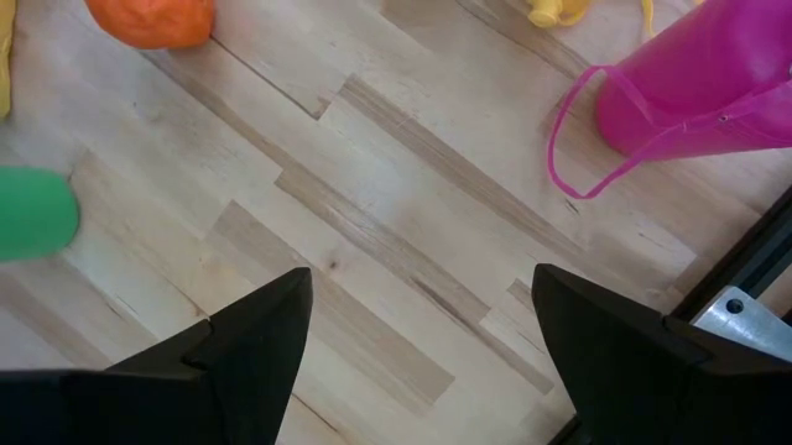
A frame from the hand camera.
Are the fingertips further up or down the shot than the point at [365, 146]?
In the shot, the fingertips appear further down.
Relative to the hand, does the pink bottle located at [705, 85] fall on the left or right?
Right.
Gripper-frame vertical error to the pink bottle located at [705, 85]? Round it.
The gripper should go 5 cm up.
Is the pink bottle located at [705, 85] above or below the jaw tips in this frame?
In the frame, the pink bottle located at [705, 85] is above the jaw tips.
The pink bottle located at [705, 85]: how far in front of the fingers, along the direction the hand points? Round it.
The pink bottle located at [705, 85]: 7 cm.
